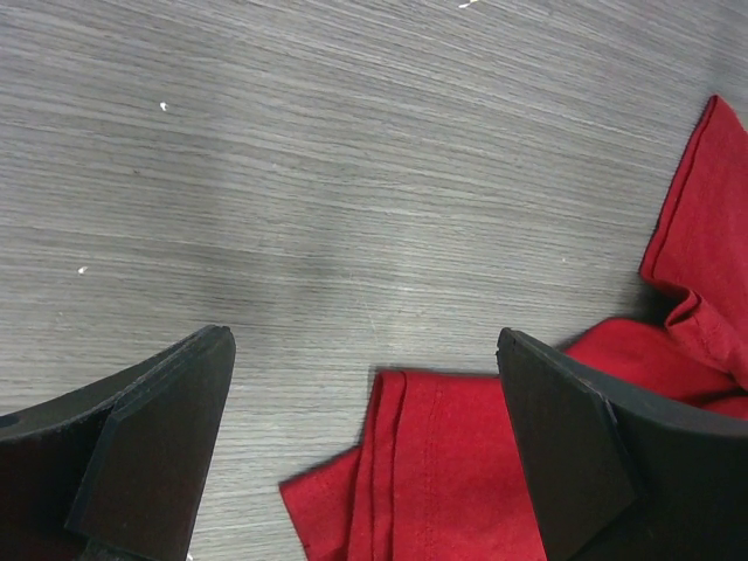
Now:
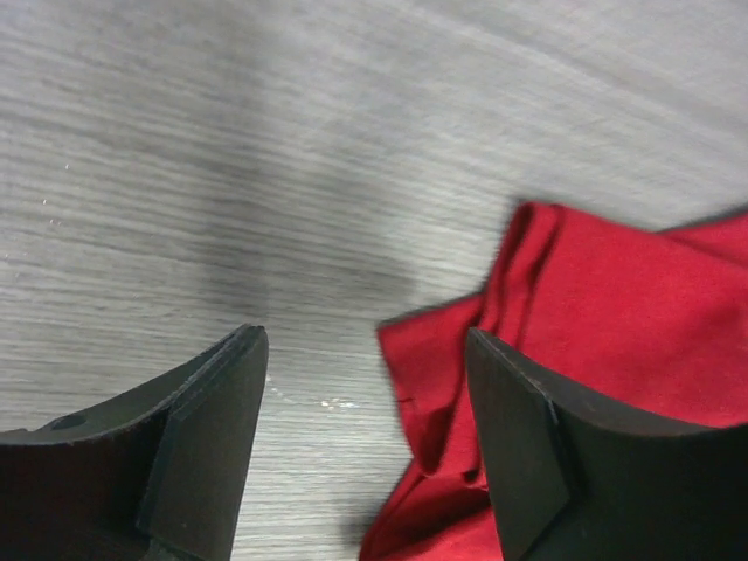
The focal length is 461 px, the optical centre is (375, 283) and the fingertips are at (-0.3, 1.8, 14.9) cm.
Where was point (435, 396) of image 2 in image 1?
[328, 540]
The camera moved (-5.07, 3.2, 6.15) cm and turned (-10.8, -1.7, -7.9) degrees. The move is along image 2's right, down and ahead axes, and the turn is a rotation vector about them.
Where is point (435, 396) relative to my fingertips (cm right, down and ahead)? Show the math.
In image 1: (328, 540)
Lens distortion: small
Without the rotation = (328, 540) rotated by (10.8, 1.7, 7.9) degrees = (319, 428)
Parallax in x = 319 - 435 = -116 px
Pixels from centre = 319 - 375 = -56 px
Depth = (focal length × move right - pixels from centre × move ahead) / parallax = (461 × (-5.07) - (-56) × 6.15) / (-116) = (-2337.27 - (-344.4)) / (-116) = -1992.87 / (-116) = 17.2 cm
Right of the camera = (x - centre x) × depth / focal length = (435 - 375) × 17.2 / 461 = 2.2 cm
Down from the camera = (y - centre y) × depth / focal length = (396 - 283) × 17.2 / 461 = 4.2 cm
From the fingertips = (right, down, depth) - fingertips = (2.2, 4.2, 17.2) - (-0.3, 1.8, 14.9) = (2.5, 2.4, 2.3) cm
Is that point where the fingertips would close? no
